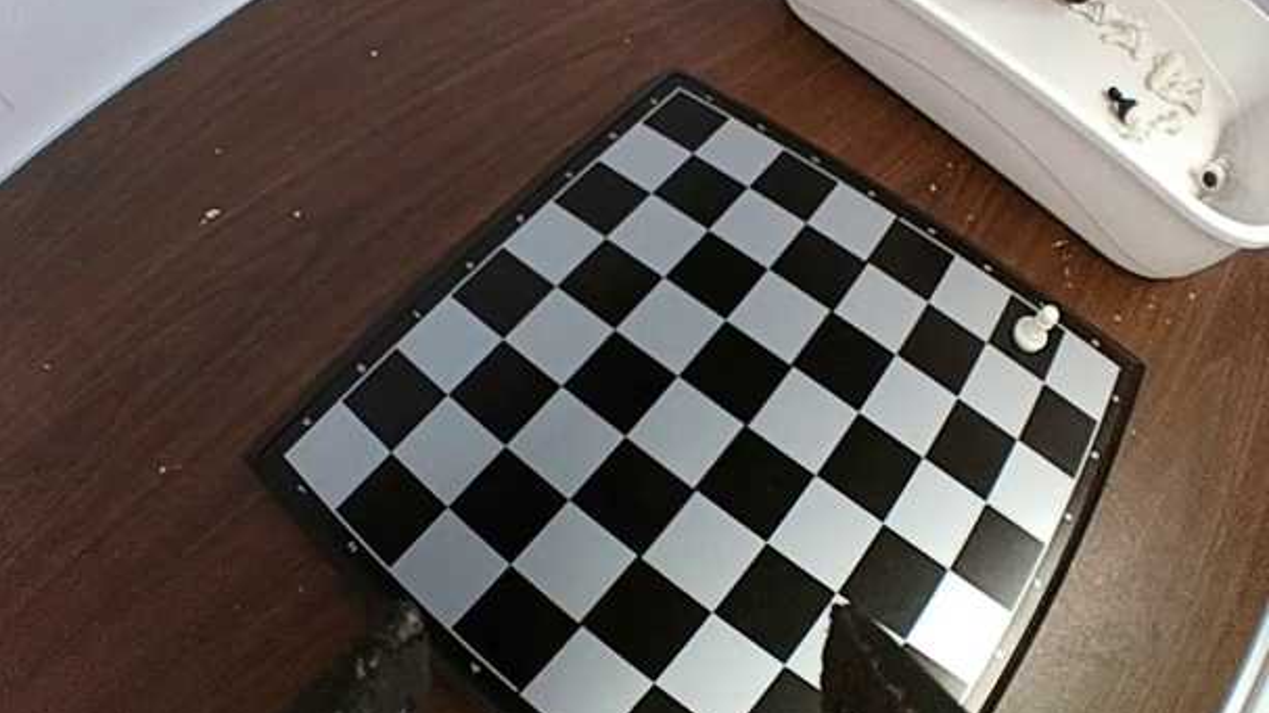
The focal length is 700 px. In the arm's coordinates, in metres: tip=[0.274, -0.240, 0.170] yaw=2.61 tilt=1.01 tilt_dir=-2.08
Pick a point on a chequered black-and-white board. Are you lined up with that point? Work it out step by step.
Chequered black-and-white board: at (713, 398)
Spot straight below the gripper: (635, 672)
Gap right in the picture ≈ 0.030 m
Gap up in the picture ≈ 0.101 m
Picture right, in the arm's axes = (cos(yaw), sin(yaw)) = (cos(2.61), sin(2.61)) = (-0.862, 0.507)
Picture up, in the arm's axes = (-sin(yaw), cos(yaw)) = (-0.507, -0.862)
Move = gap right × picture right + gap up × picture up = 0.030 × (-0.862, 0.507) + 0.101 × (-0.507, -0.862) = (-0.077, -0.072) m
Target = tip + move = (0.274, -0.240) + (-0.077, -0.072) = (0.197, -0.312) m
Distance to move = √((-0.077)² + (-0.072)²) = 0.105 m
Lined up (within 0.02 m)? 0.105 ≥ 0.02, so no
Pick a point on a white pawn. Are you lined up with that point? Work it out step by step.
White pawn: at (1033, 329)
Spot straight below the gripper: (635, 672)
Gap right in the picture ≈ 0.173 m
Gap up in the picture ≈ 0.125 m
Picture right, in the arm's axes = (cos(yaw), sin(yaw)) = (cos(2.61), sin(2.61)) = (-0.862, 0.507)
Picture up, in the arm's axes = (-sin(yaw), cos(yaw)) = (-0.507, -0.862)
Move = gap right × picture right + gap up × picture up = 0.173 × (-0.862, 0.507) + 0.125 × (-0.507, -0.862) = (-0.213, -0.020) m
Target = tip + move = (0.274, -0.240) + (-0.213, -0.020) = (0.061, -0.260) m
Distance to move = √((-0.213)² + (-0.020)²) = 0.214 m
Lined up (within 0.02 m)? 0.214 ≥ 0.02, so no
